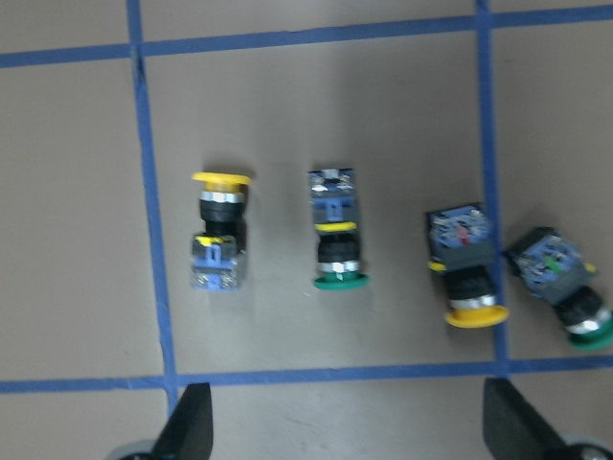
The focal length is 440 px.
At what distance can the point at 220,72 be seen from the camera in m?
0.311

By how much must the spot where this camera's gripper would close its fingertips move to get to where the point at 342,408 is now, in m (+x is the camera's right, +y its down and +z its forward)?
(0.012, 0.073, 0.168)

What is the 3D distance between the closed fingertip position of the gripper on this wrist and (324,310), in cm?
16.2

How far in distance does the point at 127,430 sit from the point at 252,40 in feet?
0.991

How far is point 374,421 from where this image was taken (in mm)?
327

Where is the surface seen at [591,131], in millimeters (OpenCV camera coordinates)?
(193, -68, 303)

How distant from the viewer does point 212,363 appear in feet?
1.080

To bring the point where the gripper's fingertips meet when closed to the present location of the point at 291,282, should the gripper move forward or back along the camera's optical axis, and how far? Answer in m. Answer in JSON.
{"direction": "forward", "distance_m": 0.161}

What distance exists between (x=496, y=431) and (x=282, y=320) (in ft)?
0.671

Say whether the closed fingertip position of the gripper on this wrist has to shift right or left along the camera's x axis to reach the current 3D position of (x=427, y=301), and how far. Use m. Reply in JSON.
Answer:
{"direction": "right", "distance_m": 0.072}

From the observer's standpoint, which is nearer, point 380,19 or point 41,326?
point 380,19

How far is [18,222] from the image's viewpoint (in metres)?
0.327

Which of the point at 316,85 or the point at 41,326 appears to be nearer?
the point at 316,85

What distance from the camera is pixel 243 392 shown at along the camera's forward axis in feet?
1.086

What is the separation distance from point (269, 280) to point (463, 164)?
0.159 metres

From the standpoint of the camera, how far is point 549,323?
31.5 centimetres

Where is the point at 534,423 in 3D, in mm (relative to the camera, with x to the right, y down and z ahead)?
(59, 50, 115)

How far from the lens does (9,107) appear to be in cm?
32.0

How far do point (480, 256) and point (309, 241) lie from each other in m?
0.114

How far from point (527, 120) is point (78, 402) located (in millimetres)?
387

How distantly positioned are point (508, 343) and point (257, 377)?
0.183 meters

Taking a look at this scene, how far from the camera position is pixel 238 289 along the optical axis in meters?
0.323

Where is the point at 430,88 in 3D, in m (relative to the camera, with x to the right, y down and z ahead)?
(0.083, -0.098, 0.305)

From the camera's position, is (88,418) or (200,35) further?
(88,418)

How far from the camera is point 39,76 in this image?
317 mm
